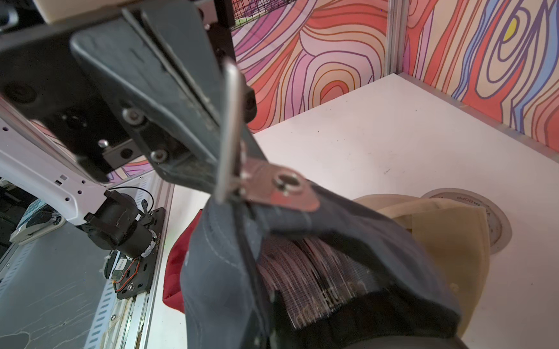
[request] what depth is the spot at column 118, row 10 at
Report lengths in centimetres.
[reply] Approx. 8.1cm.
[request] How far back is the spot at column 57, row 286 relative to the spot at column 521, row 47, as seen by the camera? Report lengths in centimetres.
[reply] Approx. 8.6cm.
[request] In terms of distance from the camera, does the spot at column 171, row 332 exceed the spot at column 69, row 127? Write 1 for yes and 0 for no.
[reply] 1
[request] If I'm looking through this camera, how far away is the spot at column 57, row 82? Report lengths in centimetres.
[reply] Approx. 7.8cm.
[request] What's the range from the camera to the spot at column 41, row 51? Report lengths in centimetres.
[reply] Approx. 7.2cm.
